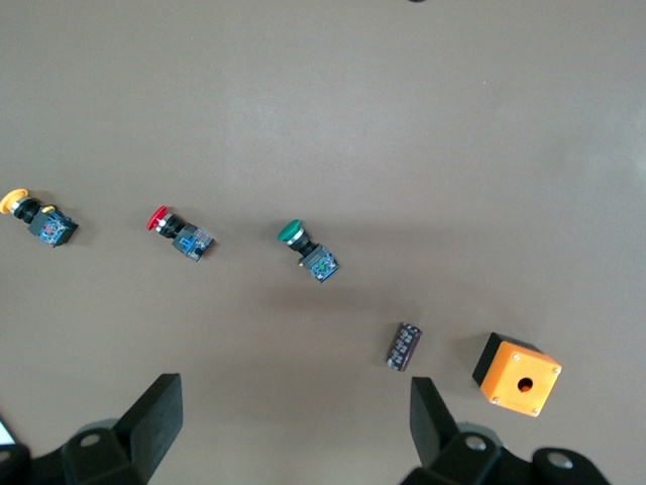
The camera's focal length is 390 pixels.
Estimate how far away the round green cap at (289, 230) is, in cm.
51.5
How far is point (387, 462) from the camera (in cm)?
60.1
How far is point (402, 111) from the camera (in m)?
0.503
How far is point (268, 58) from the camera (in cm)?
48.8
